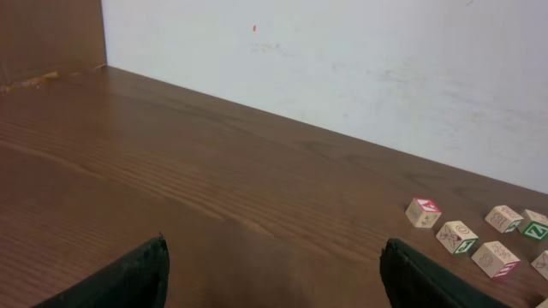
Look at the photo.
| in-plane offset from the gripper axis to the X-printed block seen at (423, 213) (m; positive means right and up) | [0.204, -0.169] |
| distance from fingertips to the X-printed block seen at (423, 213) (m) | 0.355 |
